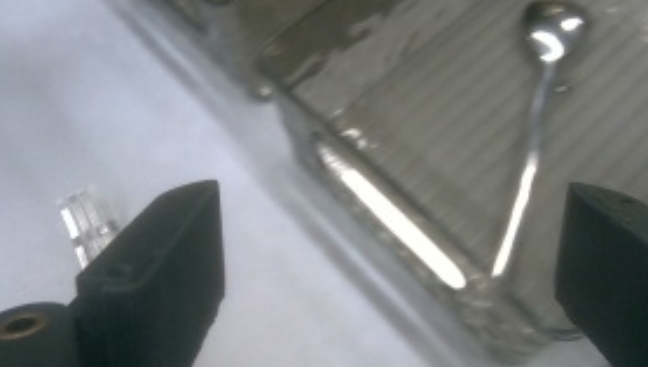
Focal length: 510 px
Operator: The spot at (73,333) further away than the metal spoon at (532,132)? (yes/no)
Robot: no
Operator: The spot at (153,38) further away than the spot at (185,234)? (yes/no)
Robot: yes
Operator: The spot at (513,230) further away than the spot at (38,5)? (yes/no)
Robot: no
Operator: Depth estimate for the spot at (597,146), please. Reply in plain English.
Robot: The spot at (597,146) sits 248 mm from the camera.
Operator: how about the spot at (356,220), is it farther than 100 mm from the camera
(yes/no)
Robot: yes
